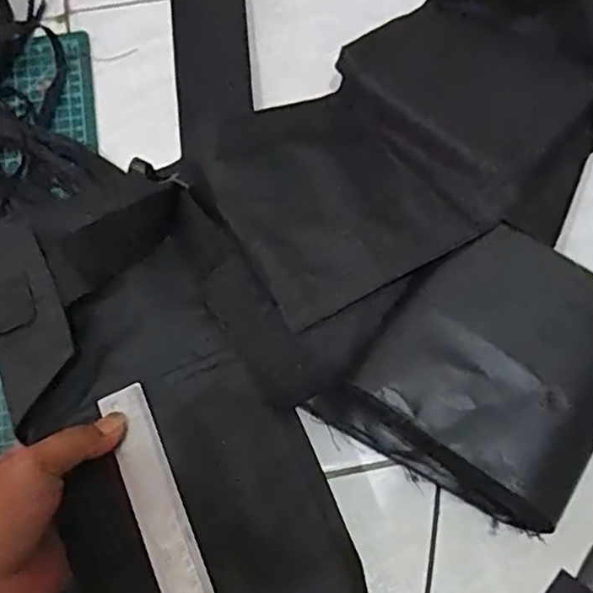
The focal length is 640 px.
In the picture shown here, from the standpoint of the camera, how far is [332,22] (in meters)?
0.533

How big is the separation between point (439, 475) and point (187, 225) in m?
0.231

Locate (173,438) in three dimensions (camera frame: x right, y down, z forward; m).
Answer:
(-0.075, 0.086, 0.378)

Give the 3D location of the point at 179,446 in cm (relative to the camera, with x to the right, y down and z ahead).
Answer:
(-7.1, 9.1, 37.7)

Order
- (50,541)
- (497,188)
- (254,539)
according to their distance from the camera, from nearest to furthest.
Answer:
(50,541) → (254,539) → (497,188)

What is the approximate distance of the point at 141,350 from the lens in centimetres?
39.8

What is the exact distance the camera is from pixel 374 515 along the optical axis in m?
0.404

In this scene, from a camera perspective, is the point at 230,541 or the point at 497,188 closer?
the point at 230,541

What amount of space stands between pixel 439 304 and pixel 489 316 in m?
0.031

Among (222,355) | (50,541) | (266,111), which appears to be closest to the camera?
(50,541)

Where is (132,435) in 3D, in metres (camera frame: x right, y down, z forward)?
(-0.098, 0.084, 0.375)

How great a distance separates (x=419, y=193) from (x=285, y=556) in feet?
0.828

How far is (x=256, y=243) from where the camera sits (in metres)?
0.429

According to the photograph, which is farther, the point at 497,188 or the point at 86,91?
the point at 86,91

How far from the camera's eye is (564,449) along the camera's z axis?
14.92 inches

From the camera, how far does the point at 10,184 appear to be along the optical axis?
46.5 cm

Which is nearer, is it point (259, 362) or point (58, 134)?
point (259, 362)

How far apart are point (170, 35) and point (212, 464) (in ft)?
1.148

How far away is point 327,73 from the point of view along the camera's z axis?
51.4cm

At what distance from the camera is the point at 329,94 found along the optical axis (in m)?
0.509

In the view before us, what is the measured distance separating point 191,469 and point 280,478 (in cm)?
5.4

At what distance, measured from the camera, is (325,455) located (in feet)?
1.363

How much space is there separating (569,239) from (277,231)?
213 millimetres
